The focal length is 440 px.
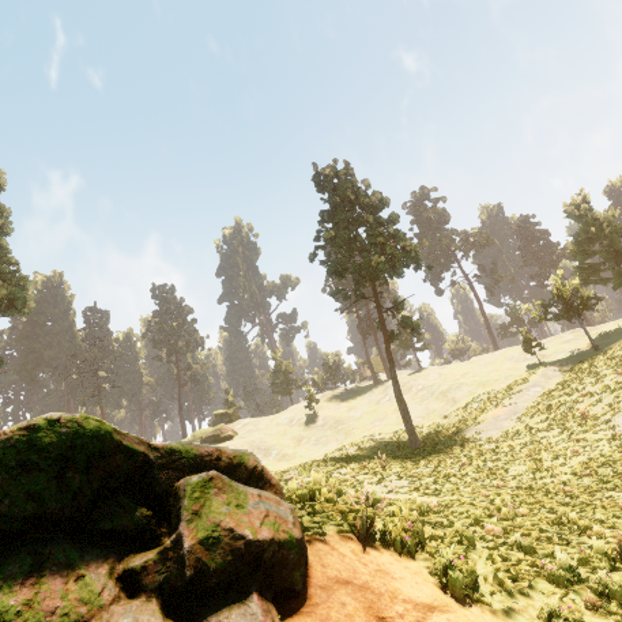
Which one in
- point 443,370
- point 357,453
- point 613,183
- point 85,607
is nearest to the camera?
point 85,607

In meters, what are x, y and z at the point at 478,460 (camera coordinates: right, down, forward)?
(9.02, 7.93, 23.32)

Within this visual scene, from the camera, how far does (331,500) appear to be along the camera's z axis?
8.92 m

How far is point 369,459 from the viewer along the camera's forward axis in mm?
26662

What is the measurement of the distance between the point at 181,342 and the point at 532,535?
73.8m

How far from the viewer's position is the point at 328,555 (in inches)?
253

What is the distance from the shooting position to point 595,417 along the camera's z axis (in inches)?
895

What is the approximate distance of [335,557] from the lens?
643cm

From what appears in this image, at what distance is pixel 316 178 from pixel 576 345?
98.7 ft

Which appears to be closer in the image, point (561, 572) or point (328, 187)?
point (561, 572)

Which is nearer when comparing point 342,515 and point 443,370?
point 342,515

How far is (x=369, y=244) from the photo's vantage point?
32699 mm

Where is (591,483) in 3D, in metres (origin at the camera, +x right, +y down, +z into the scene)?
(10.61, 6.46, 16.31)

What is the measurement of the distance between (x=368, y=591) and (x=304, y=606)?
3.13 ft

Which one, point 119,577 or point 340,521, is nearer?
point 119,577

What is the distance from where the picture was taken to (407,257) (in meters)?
31.8

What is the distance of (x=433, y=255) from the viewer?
70.1m

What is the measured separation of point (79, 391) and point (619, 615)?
86.2 meters

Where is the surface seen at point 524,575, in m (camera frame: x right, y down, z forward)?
(3.48, 4.25, 7.12)

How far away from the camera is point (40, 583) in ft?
14.8

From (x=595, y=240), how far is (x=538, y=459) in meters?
28.2

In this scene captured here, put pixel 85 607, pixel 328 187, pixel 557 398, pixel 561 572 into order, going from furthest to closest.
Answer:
1. pixel 328 187
2. pixel 557 398
3. pixel 561 572
4. pixel 85 607

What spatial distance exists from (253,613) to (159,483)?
6.28ft
